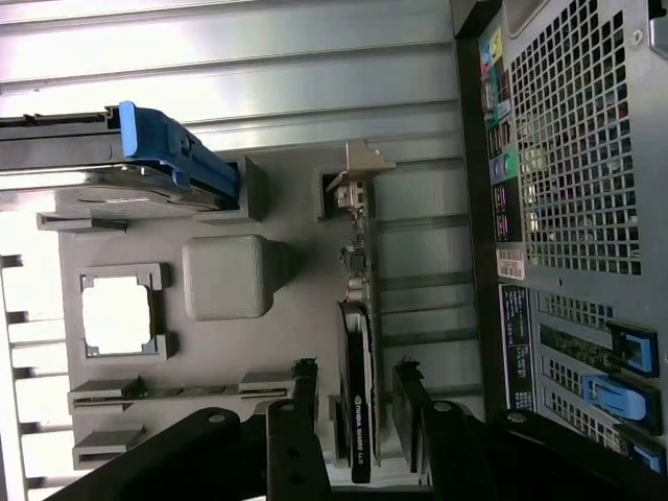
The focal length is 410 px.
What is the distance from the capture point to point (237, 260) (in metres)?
0.140

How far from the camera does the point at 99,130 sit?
130 mm

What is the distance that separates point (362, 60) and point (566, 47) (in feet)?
0.461

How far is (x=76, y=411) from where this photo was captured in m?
0.262

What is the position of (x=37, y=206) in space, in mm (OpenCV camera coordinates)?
(-134, -22, 184)

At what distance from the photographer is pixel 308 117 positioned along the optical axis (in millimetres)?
283

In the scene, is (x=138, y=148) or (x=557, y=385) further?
(x=557, y=385)

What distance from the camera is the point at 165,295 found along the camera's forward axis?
0.928ft

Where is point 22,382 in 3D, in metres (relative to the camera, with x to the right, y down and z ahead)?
(-0.224, 0.092, 0.293)

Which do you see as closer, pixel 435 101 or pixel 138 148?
pixel 138 148

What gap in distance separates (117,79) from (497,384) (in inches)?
13.18

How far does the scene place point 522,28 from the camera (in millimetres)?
206

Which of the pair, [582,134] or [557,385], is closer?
[582,134]

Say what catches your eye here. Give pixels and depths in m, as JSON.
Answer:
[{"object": "gpu", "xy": [355, 397], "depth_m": 0.207}]

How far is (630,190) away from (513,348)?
0.151 meters

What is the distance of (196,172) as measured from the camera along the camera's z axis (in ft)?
0.567

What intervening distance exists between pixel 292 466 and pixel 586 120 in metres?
0.168

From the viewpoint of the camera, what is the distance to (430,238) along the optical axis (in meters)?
0.283
